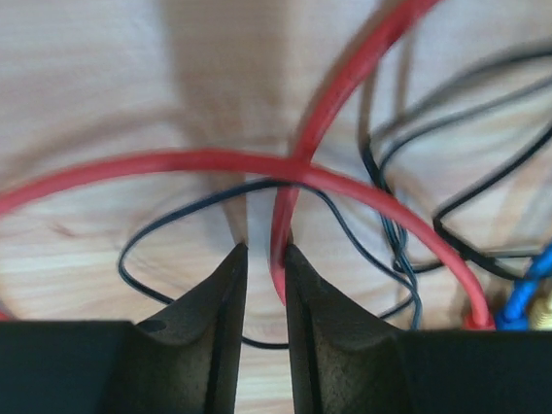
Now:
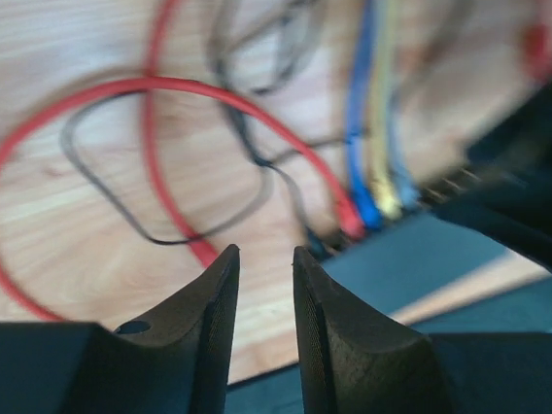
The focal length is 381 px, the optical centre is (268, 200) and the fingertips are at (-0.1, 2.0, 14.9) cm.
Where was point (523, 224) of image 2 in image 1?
out of view
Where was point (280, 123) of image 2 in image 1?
[440, 235]
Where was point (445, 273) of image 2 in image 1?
out of view
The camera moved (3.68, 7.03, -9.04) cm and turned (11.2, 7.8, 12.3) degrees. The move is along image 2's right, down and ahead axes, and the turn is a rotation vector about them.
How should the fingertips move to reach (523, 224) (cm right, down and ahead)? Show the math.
In image 1: out of view, so can't triangulate
Estimated depth ≈ 17.7 cm
Right of the camera ≈ 12.0 cm
Down from the camera ≈ 1.1 cm
From the fingertips = (right, down, depth) - fingertips = (12.0, 1.1, 17.7) - (-0.1, 2.0, 14.9) = (12.1, -0.9, 2.8) cm
Between the fingers? no
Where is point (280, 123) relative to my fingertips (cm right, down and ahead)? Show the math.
In image 1: (440, 235)
Lens distortion: small
Without the rotation = (440, 235) rotated by (-11.2, -7.8, -12.3) degrees = (396, 276)
Parallax in y = 276 - 123 = 153 px
Pixels from centre = 276 - 200 = 76 px
Depth = (focal length × move down - pixels from centre × move ahead) / parallax = (381 × 7.03 - 76 × (-9.04)) / 153 = (2678.43 - (-687.04)) / 153 = 3365.47 / 153 = 22.0 cm
Right of the camera = (x - centre x) × depth / focal length = (280 - 268) × 22.0 / 381 = 0.7 cm
Down from the camera = (y - centre y) × depth / focal length = (123 - 200) × 22.0 / 381 = -4.4 cm
From the fingertips = (right, down, depth) - fingertips = (0.7, -4.4, 22.0) - (-0.1, 2.0, 14.9) = (0.8, -6.4, 7.1) cm
Between the fingers? no
